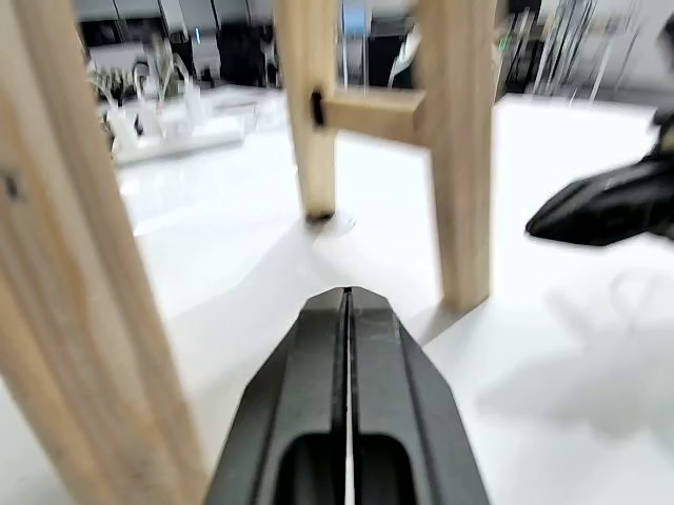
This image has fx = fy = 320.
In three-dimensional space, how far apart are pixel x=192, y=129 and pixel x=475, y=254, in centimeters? 58.6 cm
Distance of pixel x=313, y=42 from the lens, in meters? 0.237 m
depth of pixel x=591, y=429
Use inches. 5.5 in
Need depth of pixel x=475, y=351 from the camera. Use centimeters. 17.9 cm
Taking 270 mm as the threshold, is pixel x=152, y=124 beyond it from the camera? Yes
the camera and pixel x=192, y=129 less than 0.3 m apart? No
